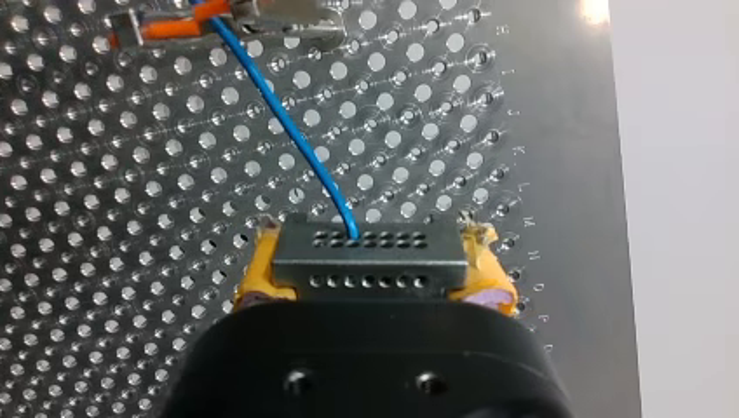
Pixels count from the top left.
Q: Is it more than 0.1 m from the camera to the perforated metal table at (x=565, y=131)?
a: Yes
b: No
A: a: Yes
Q: Along the viewing direction, how far away is the surface at (x=393, y=54)?
a: 1.120 m
b: 0.292 m
c: 0.572 m
A: b: 0.292 m
Q: I need to know if the surface at (x=405, y=133) is closer than 0.4 m to the camera.
a: No
b: Yes
A: b: Yes
